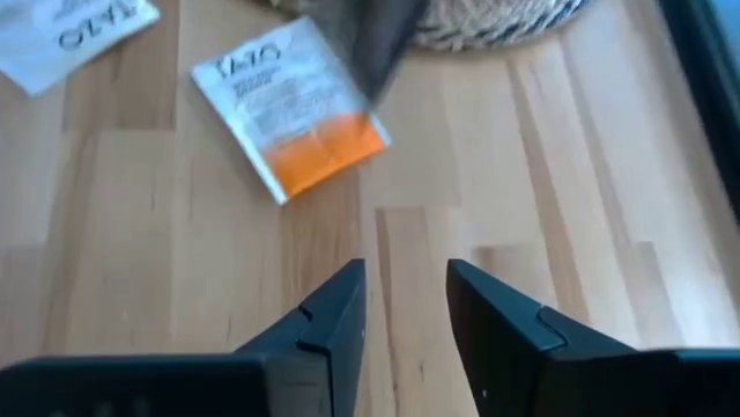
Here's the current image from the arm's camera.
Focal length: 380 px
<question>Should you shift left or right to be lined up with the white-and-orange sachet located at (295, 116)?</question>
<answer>left</answer>
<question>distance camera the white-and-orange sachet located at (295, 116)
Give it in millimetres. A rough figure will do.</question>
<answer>177 mm</answer>
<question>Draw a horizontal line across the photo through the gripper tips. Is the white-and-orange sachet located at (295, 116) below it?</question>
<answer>no</answer>
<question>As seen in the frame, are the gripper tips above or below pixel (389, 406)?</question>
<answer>above</answer>
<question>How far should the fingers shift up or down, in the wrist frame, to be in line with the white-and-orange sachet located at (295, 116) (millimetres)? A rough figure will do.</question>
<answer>up by 35 mm</answer>
